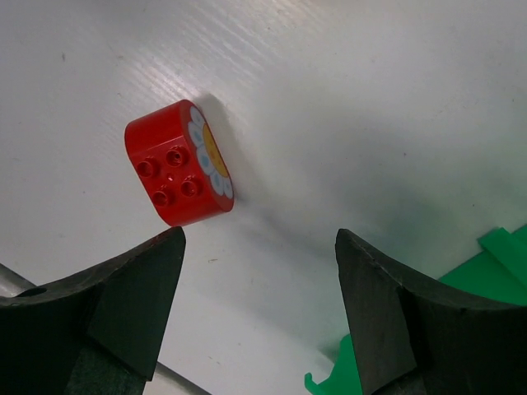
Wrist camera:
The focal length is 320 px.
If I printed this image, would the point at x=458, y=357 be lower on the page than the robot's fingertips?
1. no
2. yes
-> 2
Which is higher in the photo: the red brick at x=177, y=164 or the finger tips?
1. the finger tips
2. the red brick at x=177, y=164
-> 2
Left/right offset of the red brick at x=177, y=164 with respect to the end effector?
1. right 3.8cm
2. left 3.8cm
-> 2
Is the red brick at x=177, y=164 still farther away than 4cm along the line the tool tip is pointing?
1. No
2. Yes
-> 1
